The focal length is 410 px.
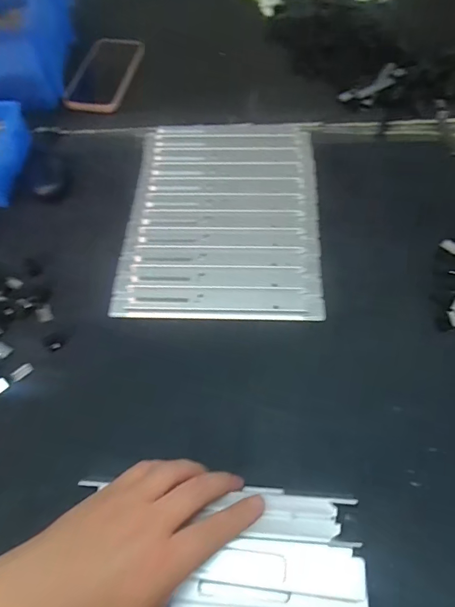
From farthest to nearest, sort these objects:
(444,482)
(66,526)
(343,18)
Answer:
(343,18), (444,482), (66,526)

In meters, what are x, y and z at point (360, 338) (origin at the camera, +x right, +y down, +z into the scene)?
(0.127, 0.034, 0.392)

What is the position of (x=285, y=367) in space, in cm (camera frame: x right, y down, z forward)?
(5.4, 6.0, 38.2)

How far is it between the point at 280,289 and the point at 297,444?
15.0cm

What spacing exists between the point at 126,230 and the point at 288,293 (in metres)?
0.204

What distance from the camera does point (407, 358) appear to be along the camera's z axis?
38.2 cm

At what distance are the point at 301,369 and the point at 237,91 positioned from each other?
1.499ft

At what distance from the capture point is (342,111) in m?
0.565

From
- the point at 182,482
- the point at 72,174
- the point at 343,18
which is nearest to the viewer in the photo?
the point at 182,482

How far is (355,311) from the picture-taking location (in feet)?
1.339

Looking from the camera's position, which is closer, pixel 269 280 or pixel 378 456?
pixel 378 456

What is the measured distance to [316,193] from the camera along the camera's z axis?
0.492 m

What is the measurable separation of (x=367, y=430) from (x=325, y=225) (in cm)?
23.3

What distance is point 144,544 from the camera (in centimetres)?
25.7

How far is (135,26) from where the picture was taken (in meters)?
0.858

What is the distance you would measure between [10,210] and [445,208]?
0.527 m

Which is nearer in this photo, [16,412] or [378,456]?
[378,456]

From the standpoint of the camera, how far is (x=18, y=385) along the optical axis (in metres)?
0.391

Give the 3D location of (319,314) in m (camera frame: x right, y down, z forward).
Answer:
(0.092, 0.011, 0.407)

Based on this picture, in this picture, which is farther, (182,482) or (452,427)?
(452,427)

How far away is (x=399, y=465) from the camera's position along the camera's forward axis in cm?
34.2

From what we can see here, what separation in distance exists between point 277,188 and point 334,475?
321 millimetres

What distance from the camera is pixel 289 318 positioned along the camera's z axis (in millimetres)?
404
